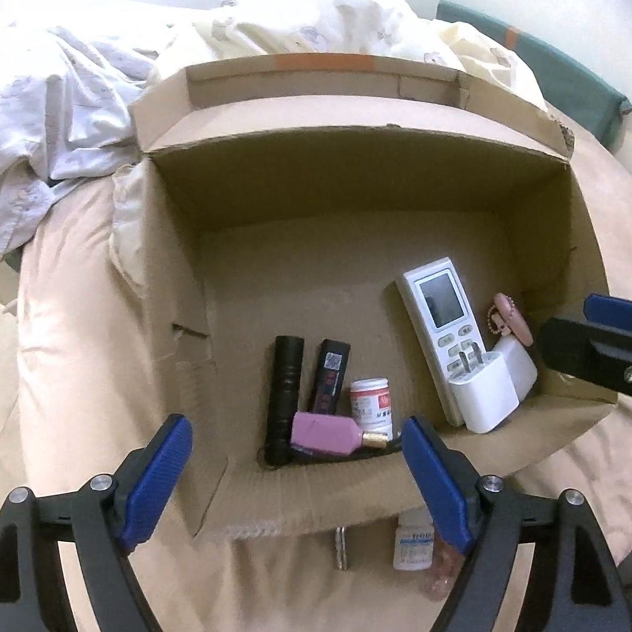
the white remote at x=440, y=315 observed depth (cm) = 21.1
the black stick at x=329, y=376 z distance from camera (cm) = 21.3
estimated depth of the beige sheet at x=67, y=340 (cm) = 24.7
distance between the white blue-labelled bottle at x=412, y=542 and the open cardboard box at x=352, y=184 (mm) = 238
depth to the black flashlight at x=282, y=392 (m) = 0.205
